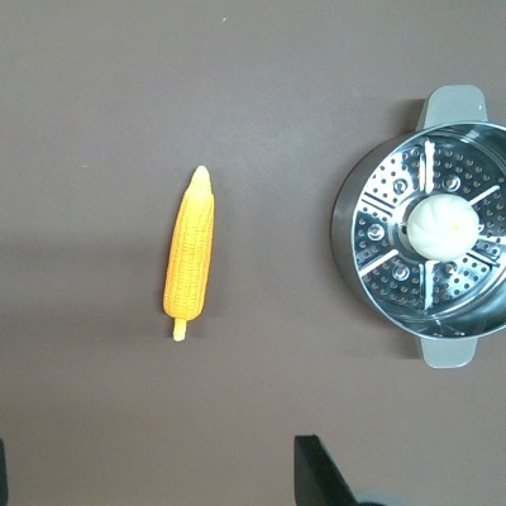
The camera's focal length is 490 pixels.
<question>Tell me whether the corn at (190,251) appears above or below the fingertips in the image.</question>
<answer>above</answer>
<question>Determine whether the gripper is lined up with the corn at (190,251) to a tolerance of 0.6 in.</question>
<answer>nope</answer>
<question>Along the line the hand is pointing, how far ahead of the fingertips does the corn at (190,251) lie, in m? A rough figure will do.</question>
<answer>0.40 m</answer>
